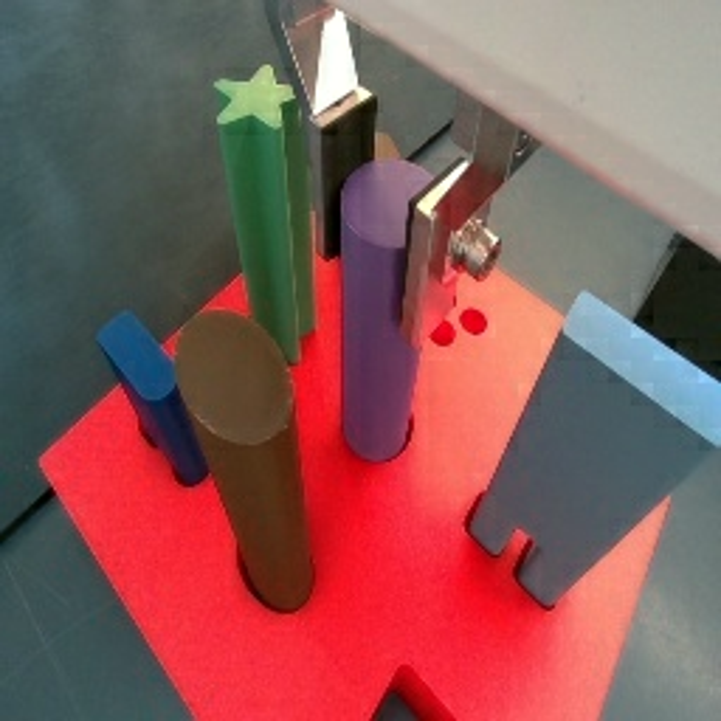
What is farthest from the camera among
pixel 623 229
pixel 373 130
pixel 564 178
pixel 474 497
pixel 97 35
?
pixel 564 178

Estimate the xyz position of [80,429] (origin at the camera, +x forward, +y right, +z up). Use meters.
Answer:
(0.211, -0.131, -0.024)

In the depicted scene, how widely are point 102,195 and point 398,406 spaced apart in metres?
0.20

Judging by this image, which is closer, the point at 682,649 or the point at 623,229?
the point at 682,649

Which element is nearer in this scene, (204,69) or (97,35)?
(97,35)

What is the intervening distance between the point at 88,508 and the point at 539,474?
18.5 centimetres

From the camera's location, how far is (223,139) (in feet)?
0.52

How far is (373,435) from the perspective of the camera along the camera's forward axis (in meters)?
0.19

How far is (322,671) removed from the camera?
166 mm

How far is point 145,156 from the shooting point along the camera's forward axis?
0.888ft

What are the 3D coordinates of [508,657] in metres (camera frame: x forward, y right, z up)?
(0.170, 0.061, -0.086)

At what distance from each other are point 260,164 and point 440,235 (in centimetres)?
8.3

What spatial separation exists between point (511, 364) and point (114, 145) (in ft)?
0.82

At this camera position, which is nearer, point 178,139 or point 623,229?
point 178,139

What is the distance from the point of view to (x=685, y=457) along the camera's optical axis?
0.10 meters

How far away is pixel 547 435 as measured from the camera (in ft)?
0.43

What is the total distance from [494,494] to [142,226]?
234 millimetres

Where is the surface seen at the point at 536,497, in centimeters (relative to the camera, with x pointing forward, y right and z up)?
(14.9, 6.3, -3.4)

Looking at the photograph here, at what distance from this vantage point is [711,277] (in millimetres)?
267

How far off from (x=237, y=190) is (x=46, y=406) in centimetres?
16.0

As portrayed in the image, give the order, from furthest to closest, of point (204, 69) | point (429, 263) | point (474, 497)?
point (204, 69) → point (474, 497) → point (429, 263)

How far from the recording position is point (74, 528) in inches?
9.48

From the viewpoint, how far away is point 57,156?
0.24m
